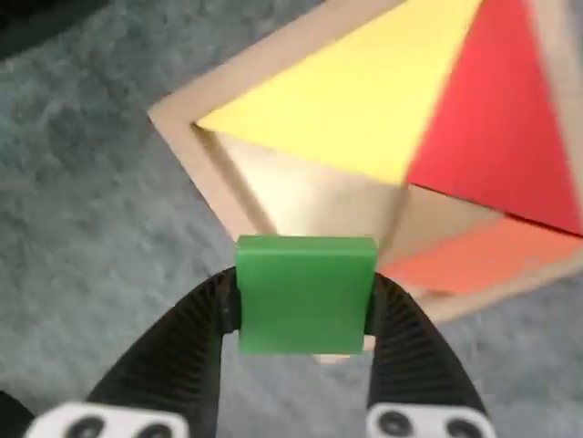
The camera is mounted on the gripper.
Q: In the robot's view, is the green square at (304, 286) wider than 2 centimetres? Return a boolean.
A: true
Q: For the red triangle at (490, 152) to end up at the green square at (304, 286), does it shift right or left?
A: left
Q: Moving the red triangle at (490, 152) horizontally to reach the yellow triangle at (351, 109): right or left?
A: left
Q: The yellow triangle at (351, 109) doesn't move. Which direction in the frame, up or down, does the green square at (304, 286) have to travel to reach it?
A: up
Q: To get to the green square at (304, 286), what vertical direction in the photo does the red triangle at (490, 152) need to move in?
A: down
